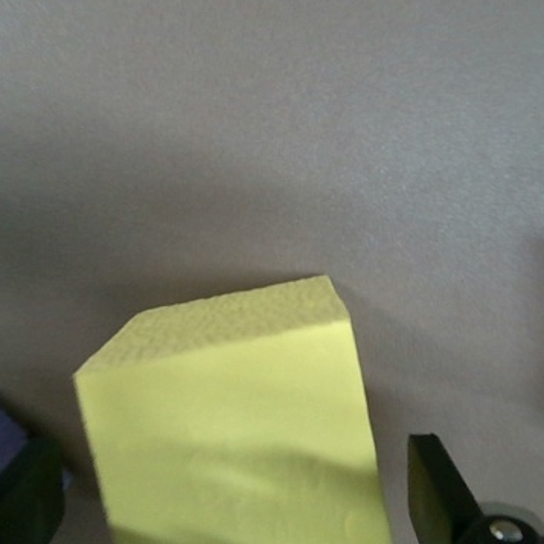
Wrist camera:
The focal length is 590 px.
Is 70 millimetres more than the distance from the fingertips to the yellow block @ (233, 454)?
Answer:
yes
